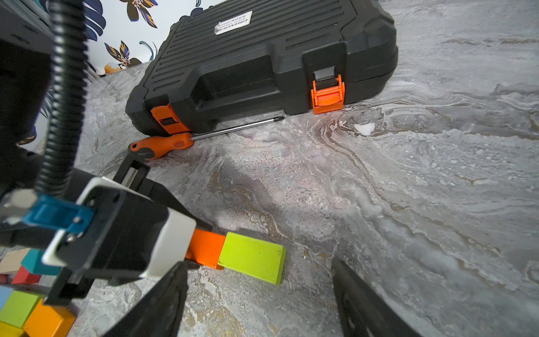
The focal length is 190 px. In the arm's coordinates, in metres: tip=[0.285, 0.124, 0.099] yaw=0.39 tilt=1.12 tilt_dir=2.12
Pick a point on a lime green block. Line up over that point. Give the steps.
Lime green block: pixel (253, 256)
Where the gripper would land: (293, 289)
Offset right in the image ≈ -0.032 m
Offset up in the image ≈ 0.023 m
Image right, in the arm's axes = (cos(yaw), sin(yaw)) = (cos(0.39), sin(0.39)) = (0.925, 0.380)
Image up, in the arm's axes = (-sin(yaw), cos(yaw)) = (-0.380, 0.925)
Move = offset right × image right + offset up × image up = -0.032 × (0.925, 0.380) + 0.023 × (-0.380, 0.925) = (-0.038, 0.009) m
New position = tip + move = (0.285, 0.124) + (-0.038, 0.009) = (0.247, 0.133) m
Distance to move = √((-0.038)² + 0.009²) = 0.039 m
Lined up before the move (within 0.02 m)? 0.039 ≥ 0.02, so no
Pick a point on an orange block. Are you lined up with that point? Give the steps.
Orange block: pixel (206, 243)
Where the gripper would land: (293, 289)
Offset right in the image ≈ -0.083 m
Offset up in the image ≈ 0.036 m
Image right, in the arm's axes = (cos(yaw), sin(yaw)) = (cos(0.39), sin(0.39)) = (0.925, 0.380)
Image up, in the arm's axes = (-sin(yaw), cos(yaw)) = (-0.380, 0.925)
Move = offset right × image right + offset up × image up = -0.083 × (0.925, 0.380) + 0.036 × (-0.380, 0.925) = (-0.090, 0.002) m
New position = tip + move = (0.285, 0.124) + (-0.090, 0.002) = (0.195, 0.126) m
Distance to move = √((-0.090)² + 0.002²) = 0.090 m
Lined up (within 0.02 m)? 0.090 ≥ 0.02, so no
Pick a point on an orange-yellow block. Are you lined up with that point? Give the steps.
Orange-yellow block: pixel (49, 322)
Where the gripper would land: (293, 289)
Offset right in the image ≈ -0.274 m
Offset up in the image ≈ -0.027 m
Image right, in the arm's axes = (cos(yaw), sin(yaw)) = (cos(0.39), sin(0.39)) = (0.925, 0.380)
Image up, in the arm's axes = (-sin(yaw), cos(yaw)) = (-0.380, 0.925)
Move = offset right × image right + offset up × image up = -0.274 × (0.925, 0.380) + (-0.027) × (-0.380, 0.925) = (-0.243, -0.129) m
New position = tip + move = (0.285, 0.124) + (-0.243, -0.129) = (0.042, -0.005) m
Distance to move = √((-0.243)² + (-0.129)²) = 0.275 m
Lined up (within 0.02 m)? 0.275 ≥ 0.02, so no
